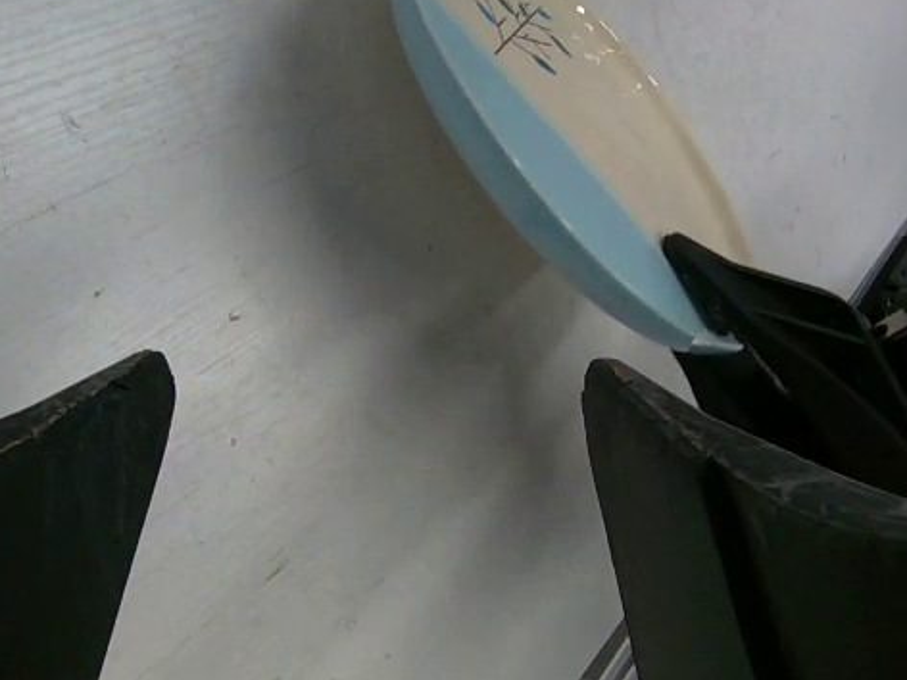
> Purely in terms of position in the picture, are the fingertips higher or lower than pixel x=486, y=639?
Higher
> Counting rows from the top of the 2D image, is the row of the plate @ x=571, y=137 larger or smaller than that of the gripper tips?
Smaller
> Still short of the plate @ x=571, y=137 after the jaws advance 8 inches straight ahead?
No
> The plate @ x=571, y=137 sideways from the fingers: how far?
2.8 inches to the right
